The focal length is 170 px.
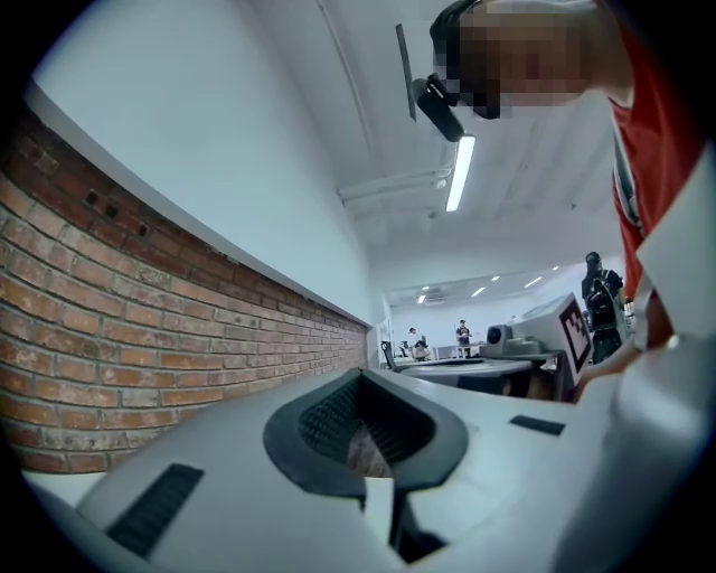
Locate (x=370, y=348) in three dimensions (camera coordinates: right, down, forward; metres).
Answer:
(0.253, 1.142, 2.987)

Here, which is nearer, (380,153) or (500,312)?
(380,153)

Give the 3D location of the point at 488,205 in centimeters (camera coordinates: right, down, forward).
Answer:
(267.3, -166.0, 273.0)

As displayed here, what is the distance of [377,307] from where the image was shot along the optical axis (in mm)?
3219

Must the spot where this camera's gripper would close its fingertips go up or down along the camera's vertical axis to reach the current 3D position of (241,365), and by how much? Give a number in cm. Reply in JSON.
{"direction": "down", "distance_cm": 28.0}

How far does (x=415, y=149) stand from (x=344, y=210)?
127.1 cm

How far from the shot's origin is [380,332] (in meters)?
3.28

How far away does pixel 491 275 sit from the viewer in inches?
109.90

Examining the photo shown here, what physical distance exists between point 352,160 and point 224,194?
1.91 m

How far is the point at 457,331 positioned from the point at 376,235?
416.6 cm

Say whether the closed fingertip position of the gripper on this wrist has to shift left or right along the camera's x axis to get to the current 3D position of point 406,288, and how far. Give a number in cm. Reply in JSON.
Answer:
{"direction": "right", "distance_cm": 95.8}

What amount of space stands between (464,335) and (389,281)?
365.4 cm

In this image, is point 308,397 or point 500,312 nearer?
point 308,397

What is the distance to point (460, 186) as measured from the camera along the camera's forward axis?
1.85 metres

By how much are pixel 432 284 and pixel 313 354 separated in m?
2.68

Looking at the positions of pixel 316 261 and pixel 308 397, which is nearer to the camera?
pixel 308 397

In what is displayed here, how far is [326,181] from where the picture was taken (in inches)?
60.23

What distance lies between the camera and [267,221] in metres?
0.69

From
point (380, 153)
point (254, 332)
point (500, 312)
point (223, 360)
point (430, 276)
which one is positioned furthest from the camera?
point (500, 312)

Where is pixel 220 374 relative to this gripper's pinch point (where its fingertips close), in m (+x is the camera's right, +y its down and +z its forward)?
(-0.522, 0.279, 0.382)

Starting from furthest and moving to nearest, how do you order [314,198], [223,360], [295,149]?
[314,198] > [295,149] > [223,360]

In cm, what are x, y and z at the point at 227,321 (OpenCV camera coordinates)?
(-52.2, 14.2, 57.6)

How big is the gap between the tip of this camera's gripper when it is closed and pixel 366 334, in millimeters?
3078

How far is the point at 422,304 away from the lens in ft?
18.57

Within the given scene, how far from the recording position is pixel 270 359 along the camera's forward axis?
0.77 meters

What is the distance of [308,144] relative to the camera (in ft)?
3.81

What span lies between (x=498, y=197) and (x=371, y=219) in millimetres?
2578
